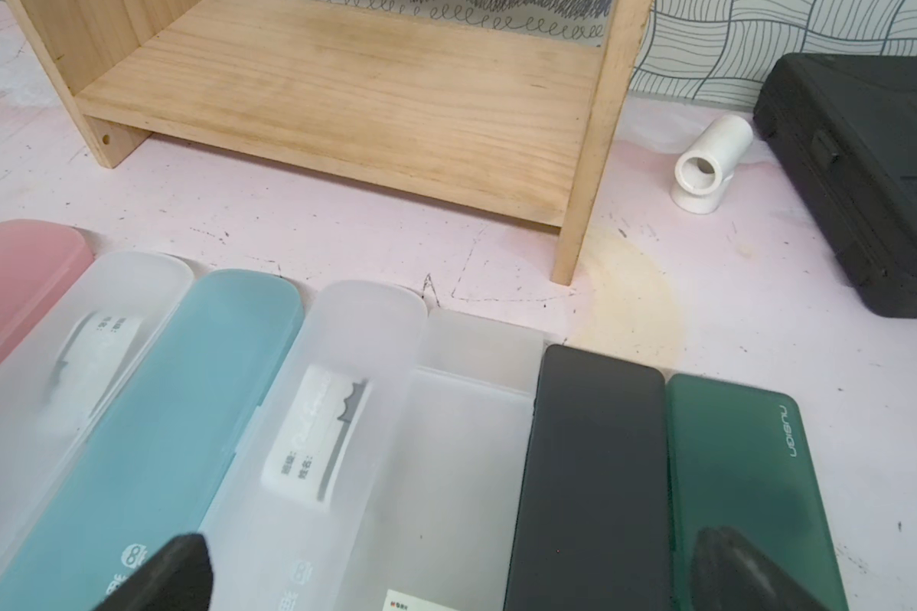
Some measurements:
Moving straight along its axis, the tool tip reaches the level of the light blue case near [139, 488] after 0.12 metres.
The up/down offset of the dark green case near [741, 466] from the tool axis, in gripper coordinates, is 0.11 metres down.
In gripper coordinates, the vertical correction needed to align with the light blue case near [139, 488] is 0.12 metres down.
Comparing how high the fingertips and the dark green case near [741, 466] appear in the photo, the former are lower.
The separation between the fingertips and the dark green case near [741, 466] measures 0.23 metres.
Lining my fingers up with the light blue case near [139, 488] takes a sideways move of 0.15 metres to the left.
